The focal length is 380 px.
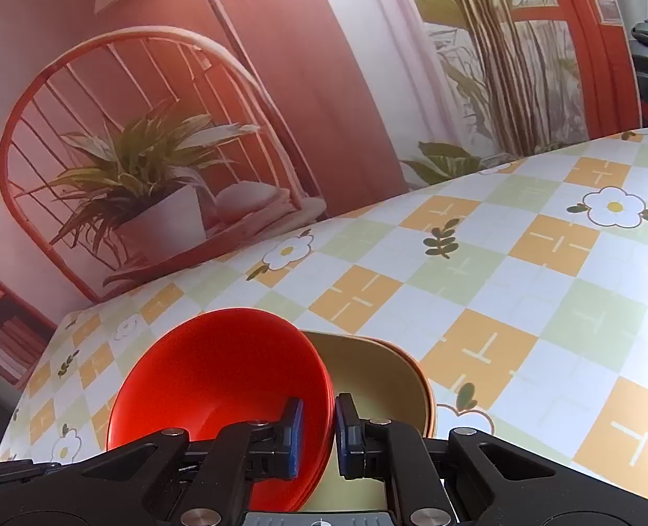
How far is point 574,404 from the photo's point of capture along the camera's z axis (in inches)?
6.63

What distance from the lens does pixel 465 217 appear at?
0.324 metres

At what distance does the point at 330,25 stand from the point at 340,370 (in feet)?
1.255

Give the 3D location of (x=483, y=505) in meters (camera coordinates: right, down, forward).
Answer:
(0.031, 0.045, 0.060)

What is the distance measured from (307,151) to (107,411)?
39.2 cm

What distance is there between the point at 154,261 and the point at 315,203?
10.43 inches

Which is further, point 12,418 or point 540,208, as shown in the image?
point 12,418

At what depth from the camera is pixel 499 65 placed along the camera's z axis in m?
0.420

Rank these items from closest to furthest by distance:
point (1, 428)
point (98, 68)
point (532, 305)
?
1. point (532, 305)
2. point (98, 68)
3. point (1, 428)

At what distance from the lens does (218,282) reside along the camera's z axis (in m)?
0.417

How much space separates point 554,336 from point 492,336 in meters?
0.041

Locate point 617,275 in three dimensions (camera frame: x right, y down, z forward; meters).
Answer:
(0.199, 0.001, 0.210)

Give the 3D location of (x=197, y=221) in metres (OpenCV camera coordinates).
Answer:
(-0.181, -0.063, 0.541)

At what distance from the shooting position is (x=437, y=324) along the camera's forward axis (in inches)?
9.90

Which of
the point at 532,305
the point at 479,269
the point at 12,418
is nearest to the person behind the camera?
the point at 532,305

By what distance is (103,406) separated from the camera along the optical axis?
34.1cm

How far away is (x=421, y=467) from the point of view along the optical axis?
7.0 cm

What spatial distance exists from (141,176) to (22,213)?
0.211 m

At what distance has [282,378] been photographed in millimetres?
176

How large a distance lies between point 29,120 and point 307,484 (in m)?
0.535

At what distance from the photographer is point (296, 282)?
355 mm

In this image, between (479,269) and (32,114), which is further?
(32,114)

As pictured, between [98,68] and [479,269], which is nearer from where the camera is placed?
[479,269]
